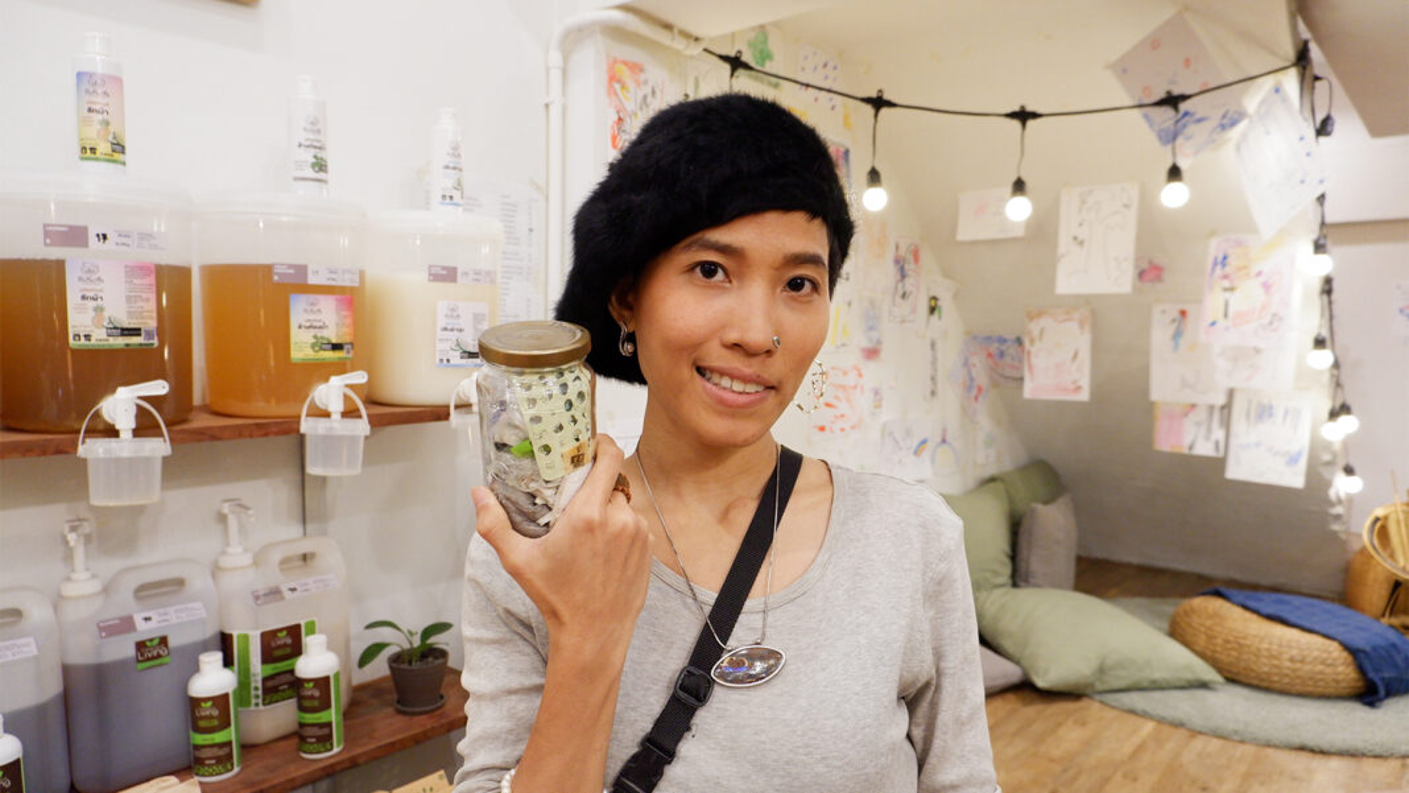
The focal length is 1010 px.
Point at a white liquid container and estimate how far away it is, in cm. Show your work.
Pixel: (279, 297)
Opposite edges: (268, 416), (288, 195)
Apparent size = √((288 − 268)² + (416 − 195)²) = 222 px
Real size ≈ 26.5 cm
Depth = focal length × real size / apparent size = 1010 × 26.5 / 222 = 120.6 cm
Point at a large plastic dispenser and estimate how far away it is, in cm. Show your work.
Pixel: (277, 620)
Opposite edges: (272, 738), (281, 541)
Apparent size = √((281 − 272)² + (738 − 541)²) = 197 px
Real size ≈ 25.5 cm
Depth = focal length × real size / apparent size = 1010 × 25.5 / 197 = 130.7 cm
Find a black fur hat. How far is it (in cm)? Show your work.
Pixel: (690, 201)
Opposite edges: (556, 313), (809, 127)
Apparent size = √((809 − 556)² + (313 − 127)²) = 314 px
Real size ≈ 28.2 cm
Depth = focal length × real size / apparent size = 1010 × 28.2 / 314 = 90.7 cm
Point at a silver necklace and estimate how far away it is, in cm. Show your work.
Pixel: (743, 655)
Opposite edges: (639, 446), (757, 684)
Apparent size = √((757 − 639)² + (684 − 446)²) = 266 px
Real size ≈ 23.3 cm
Depth = focal length × real size / apparent size = 1010 × 23.3 / 266 = 88.5 cm
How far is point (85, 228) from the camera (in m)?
1.05
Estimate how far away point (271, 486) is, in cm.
139.1
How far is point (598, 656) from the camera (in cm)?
78.9
